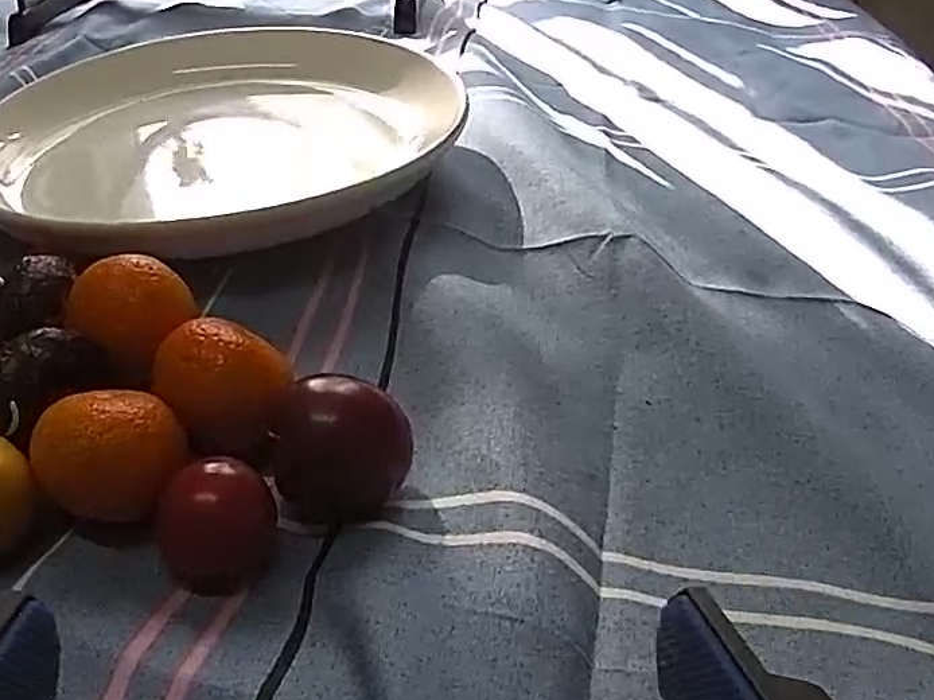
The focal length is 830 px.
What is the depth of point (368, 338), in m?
0.29
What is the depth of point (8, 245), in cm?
34.0
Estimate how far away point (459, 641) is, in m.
0.17
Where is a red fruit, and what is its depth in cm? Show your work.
Position in the image: (217, 524)
Endpoints: (216, 458), (216, 592)
Size in the image = 592 - 458 = 134 px
Physical size ~ 3.4 cm
Depth = focal length * physical size / size in the image = 830 * 3.4 / 134 = 21.1 cm
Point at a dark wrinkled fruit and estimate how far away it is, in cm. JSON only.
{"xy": [37, 365], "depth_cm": 22.9}
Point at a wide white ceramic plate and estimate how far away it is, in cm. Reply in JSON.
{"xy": [224, 140], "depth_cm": 41.4}
